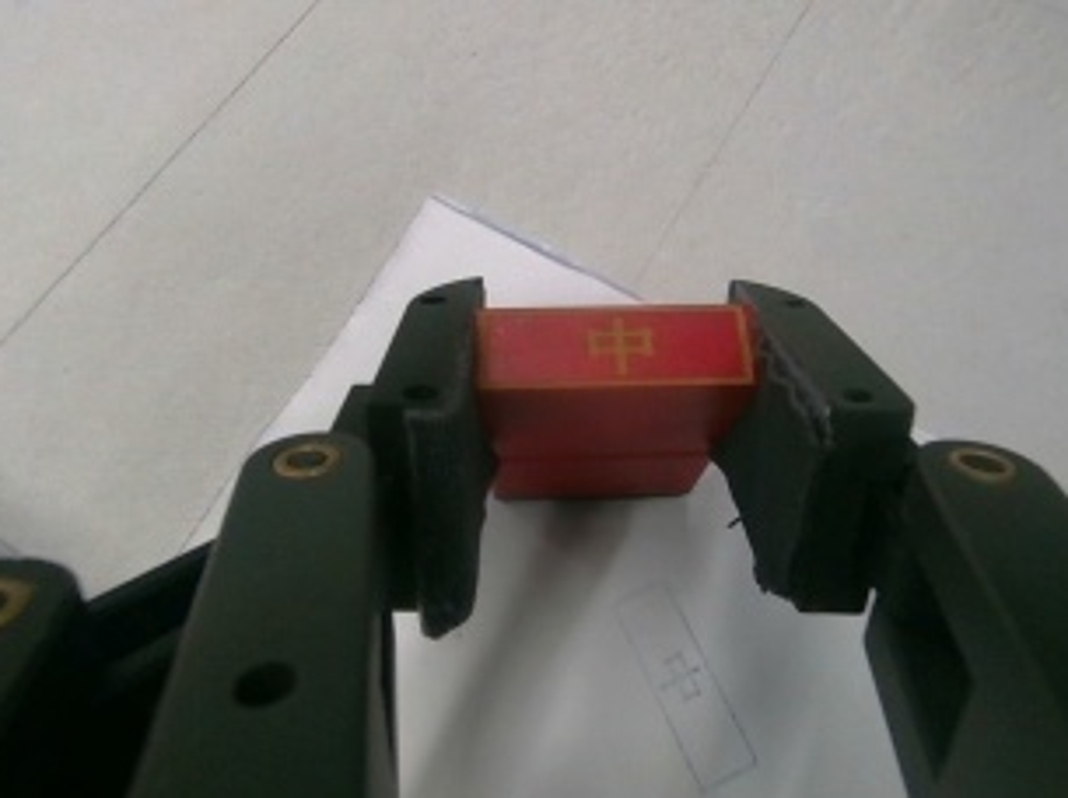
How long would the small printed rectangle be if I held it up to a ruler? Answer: 2.9 cm
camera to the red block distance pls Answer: 9.7 cm
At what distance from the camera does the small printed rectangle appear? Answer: 11.5 cm
